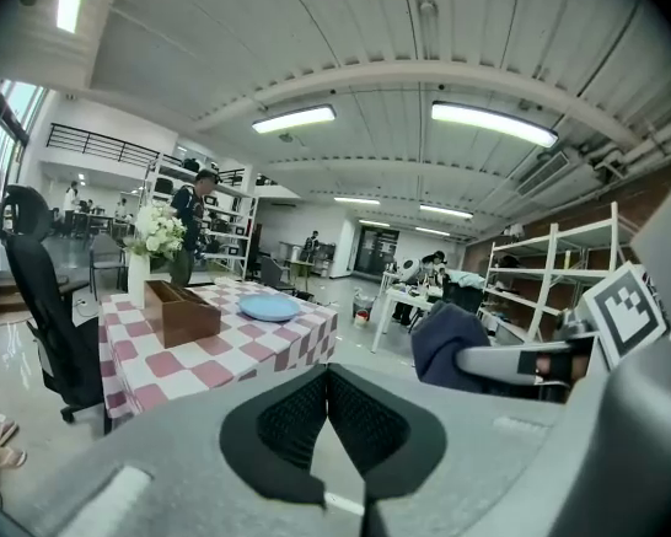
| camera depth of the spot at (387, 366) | 188 cm |
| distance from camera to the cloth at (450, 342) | 16 cm |
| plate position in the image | (270, 310) |
